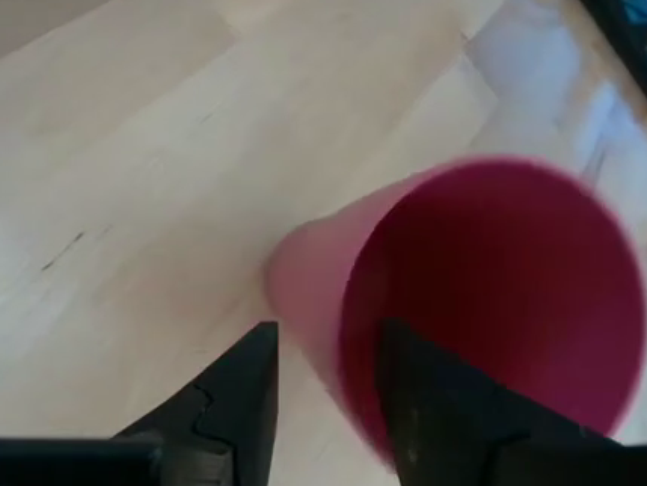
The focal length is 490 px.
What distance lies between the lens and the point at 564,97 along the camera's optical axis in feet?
1.588

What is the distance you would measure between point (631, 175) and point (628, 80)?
0.425 ft

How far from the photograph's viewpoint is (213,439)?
0.183 ft

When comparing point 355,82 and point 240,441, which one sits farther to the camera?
point 355,82

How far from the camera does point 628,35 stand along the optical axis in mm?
538

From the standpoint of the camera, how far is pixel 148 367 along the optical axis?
0.199 m

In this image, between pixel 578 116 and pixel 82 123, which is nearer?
pixel 82 123

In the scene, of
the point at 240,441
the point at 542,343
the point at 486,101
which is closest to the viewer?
the point at 240,441

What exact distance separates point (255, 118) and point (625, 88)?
478mm

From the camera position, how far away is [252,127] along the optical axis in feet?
0.870

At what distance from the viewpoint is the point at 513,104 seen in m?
0.427

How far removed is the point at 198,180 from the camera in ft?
0.777

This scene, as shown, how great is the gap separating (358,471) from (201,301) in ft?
0.386

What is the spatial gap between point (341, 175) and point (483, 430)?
0.238 metres

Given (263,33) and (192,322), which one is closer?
(192,322)

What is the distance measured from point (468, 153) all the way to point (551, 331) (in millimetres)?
237

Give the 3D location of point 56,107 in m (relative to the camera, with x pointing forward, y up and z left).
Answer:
(0.205, 0.060, 0.118)

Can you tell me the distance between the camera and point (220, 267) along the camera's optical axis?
9.12 inches

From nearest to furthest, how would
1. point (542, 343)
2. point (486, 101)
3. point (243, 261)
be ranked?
1. point (542, 343)
2. point (243, 261)
3. point (486, 101)

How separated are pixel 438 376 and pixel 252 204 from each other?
0.186 metres

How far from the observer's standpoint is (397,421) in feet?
0.288

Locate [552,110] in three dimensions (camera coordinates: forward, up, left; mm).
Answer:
(462, 118, -203)

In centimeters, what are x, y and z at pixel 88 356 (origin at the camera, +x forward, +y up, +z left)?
(18.6, -4.6, 9.5)
